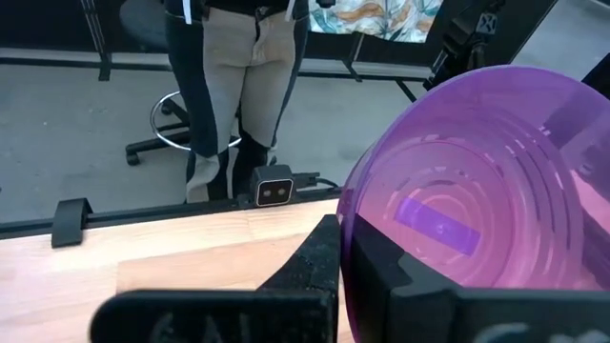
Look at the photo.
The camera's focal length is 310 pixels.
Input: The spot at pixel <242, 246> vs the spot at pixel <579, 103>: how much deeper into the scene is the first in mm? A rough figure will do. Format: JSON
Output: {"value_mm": 248}
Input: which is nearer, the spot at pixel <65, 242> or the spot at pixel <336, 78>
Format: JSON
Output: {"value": "spot at pixel <65, 242>"}
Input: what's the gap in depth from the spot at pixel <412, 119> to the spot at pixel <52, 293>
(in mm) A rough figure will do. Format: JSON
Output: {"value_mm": 167}
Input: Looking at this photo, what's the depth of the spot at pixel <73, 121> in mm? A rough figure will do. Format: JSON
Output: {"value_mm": 1406}
